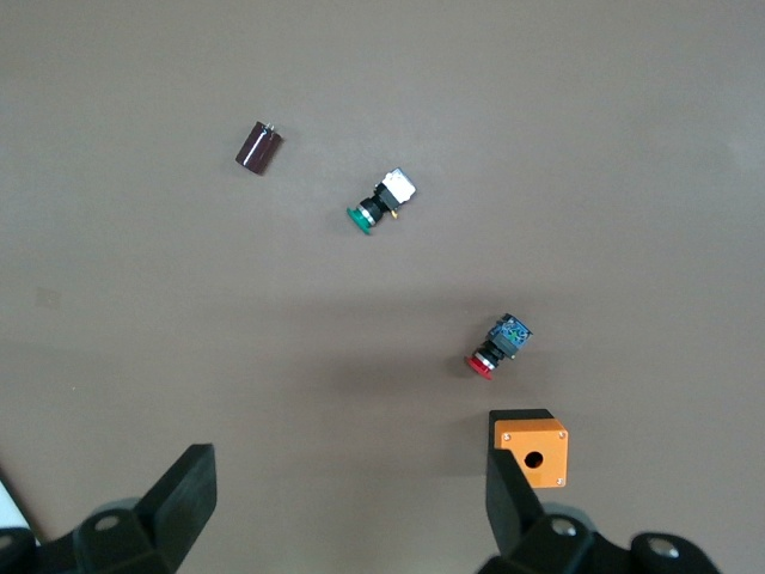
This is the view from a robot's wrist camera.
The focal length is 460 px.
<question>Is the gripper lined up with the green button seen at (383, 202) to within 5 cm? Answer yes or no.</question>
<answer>no</answer>
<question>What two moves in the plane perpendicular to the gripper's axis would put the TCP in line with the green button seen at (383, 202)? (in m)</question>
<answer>right 0.012 m and up 0.114 m</answer>
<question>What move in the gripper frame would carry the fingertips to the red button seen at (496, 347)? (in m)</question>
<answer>right 0.147 m, down 0.055 m and forward 0.384 m</answer>
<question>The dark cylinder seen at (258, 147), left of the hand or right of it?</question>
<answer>left</answer>
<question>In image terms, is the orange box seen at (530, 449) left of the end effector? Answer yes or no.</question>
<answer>no</answer>
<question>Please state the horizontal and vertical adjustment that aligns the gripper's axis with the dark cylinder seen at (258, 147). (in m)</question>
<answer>left 0.126 m and up 0.175 m</answer>
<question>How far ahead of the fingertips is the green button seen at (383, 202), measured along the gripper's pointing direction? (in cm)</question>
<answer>37.4 cm</answer>
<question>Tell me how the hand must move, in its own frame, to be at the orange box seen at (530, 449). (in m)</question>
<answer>right 0.181 m, down 0.166 m and forward 0.348 m</answer>
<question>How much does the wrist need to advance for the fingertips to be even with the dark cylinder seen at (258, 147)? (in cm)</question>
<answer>37.1 cm</answer>
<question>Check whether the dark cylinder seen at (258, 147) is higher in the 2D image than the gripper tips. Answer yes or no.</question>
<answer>yes</answer>
